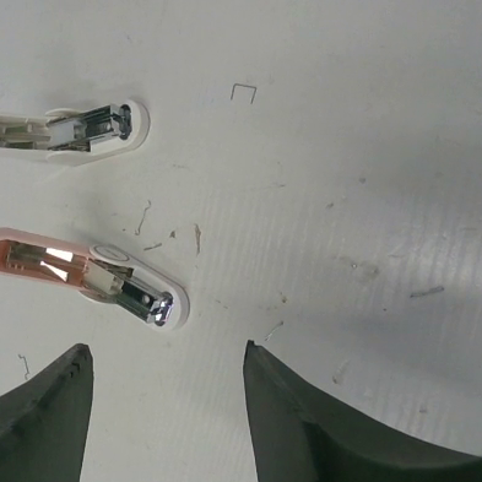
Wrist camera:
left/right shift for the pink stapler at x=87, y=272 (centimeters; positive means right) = -4.7
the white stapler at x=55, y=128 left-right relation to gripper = left
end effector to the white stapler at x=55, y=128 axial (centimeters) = 17.5
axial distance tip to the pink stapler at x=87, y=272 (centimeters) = 10.1
